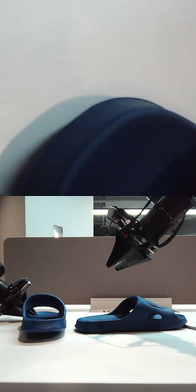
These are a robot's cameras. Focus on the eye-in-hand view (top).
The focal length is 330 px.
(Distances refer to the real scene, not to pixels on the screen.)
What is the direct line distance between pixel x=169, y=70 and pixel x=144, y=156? approximately 6.0 cm
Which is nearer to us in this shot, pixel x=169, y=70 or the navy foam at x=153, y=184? the navy foam at x=153, y=184
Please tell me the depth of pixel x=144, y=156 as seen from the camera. approximately 13.4 cm
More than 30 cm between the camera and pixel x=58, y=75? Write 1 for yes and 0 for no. 0
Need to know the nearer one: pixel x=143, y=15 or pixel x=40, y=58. pixel x=40, y=58
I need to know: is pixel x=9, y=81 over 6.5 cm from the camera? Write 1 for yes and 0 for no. 1
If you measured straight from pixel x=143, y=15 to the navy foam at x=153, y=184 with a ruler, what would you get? approximately 8.2 cm
